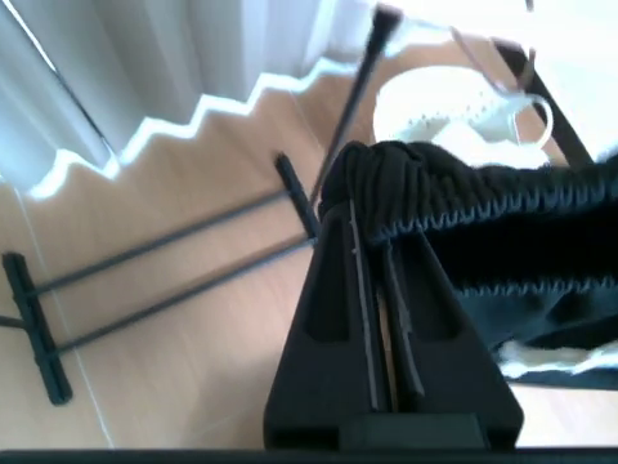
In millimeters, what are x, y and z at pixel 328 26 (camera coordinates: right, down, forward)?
(59, -610, 1238)

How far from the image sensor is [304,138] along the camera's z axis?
137.0 cm

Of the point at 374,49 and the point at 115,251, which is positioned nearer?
the point at 374,49

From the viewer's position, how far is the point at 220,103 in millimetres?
1345

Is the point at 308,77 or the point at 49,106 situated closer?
the point at 49,106

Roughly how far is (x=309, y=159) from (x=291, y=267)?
0.361 metres

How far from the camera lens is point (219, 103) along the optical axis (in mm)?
1344

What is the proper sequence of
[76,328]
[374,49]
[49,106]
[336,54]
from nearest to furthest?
[374,49] < [49,106] < [76,328] < [336,54]

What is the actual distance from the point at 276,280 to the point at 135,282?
38.0 centimetres

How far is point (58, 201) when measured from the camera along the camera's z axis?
121.0 centimetres

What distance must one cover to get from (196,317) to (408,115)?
87.3 cm

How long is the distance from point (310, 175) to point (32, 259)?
31.56 inches

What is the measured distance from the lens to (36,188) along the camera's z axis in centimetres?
119.7

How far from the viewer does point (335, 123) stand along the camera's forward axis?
4.598ft

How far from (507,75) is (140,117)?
1.327 meters

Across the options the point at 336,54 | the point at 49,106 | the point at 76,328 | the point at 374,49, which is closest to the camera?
the point at 374,49

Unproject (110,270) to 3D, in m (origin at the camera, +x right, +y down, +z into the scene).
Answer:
(-0.539, 0.103, 1.167)

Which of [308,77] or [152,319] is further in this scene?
[308,77]

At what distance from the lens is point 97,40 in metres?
0.918

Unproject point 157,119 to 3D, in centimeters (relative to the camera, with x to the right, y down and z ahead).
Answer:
(-44.2, -33.0, 125.2)

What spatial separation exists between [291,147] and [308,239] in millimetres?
315

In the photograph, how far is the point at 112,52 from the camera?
0.979 m

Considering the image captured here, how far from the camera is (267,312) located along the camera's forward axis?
1187 millimetres
